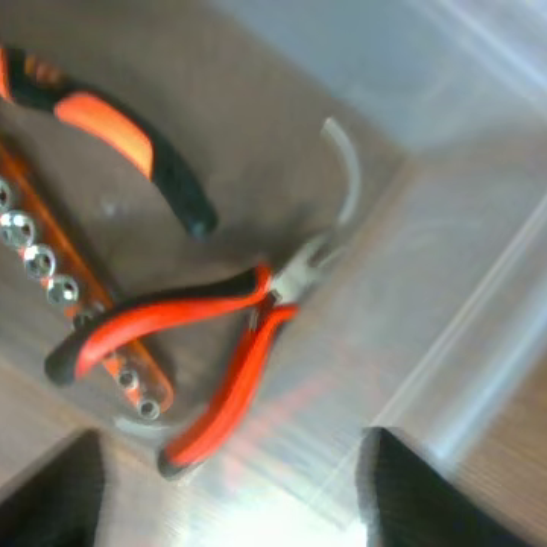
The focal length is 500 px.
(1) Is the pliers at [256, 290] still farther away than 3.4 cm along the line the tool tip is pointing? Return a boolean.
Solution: True
